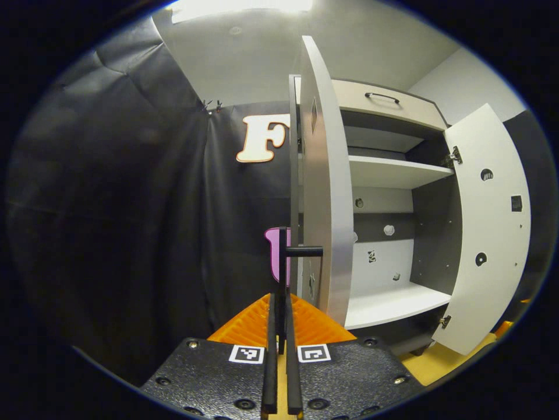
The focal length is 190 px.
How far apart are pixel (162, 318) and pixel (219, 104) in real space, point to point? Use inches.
46.1

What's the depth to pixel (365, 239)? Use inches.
26.5

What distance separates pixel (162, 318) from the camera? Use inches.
16.7

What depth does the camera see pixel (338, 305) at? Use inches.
4.6

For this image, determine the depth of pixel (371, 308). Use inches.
16.5

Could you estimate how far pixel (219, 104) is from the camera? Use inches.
33.9

